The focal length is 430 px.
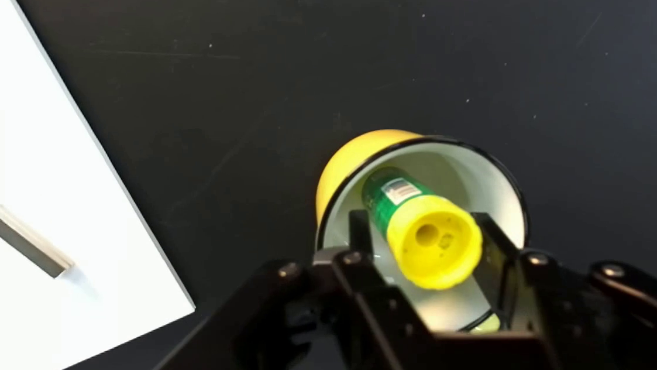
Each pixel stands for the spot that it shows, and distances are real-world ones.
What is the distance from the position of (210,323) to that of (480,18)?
23.0cm

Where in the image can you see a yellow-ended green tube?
(418, 225)

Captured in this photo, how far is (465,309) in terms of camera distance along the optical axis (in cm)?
20.2

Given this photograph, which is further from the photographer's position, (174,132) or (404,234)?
(174,132)

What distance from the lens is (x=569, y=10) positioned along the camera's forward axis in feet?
0.830

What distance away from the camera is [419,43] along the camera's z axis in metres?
0.250

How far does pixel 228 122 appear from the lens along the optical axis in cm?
25.0

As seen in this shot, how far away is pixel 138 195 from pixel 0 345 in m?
0.126

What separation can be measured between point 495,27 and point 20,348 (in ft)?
1.133

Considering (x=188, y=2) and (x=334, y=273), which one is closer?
(x=334, y=273)

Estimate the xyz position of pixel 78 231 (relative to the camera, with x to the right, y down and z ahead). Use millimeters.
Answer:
(-144, 27, 253)

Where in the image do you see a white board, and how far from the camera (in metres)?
[68, 319], 0.266 metres

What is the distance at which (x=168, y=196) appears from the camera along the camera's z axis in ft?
0.845

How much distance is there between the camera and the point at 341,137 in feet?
0.847

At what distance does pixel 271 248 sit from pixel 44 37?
0.167 m

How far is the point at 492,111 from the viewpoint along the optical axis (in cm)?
26.3

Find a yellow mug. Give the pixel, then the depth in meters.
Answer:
(346, 178), 0.174 meters

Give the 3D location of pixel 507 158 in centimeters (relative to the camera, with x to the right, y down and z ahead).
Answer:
(11.5, -1.7, 27.1)

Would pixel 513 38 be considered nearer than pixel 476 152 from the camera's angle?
No

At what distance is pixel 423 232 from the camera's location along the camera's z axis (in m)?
0.159
